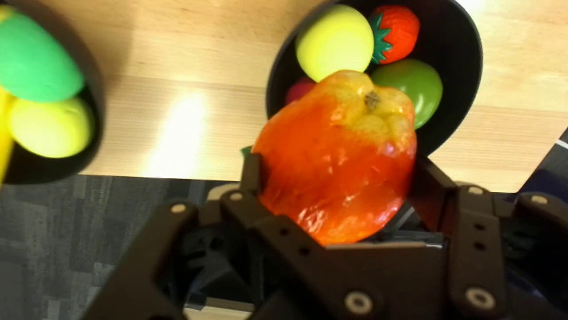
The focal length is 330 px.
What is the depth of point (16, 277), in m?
1.94
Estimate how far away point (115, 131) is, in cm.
33.7
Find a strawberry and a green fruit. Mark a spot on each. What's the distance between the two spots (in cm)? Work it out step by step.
Strawberry: at (399, 34), depth ≈ 25.3 cm
Green fruit: at (414, 84), depth ≈ 26.4 cm
Gap in the image plane ≈ 4.0 cm
Depth gap = 26.4 − 25.3 = 1.1 cm
Distance = √(gap in the image plane² + depth gap²) = √(4.0² + 1.1²) = 4.1 cm
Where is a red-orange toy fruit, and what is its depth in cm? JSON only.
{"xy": [337, 164], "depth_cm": 13.1}
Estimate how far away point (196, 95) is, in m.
0.32
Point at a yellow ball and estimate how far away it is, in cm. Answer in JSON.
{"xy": [333, 44], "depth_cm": 23.6}
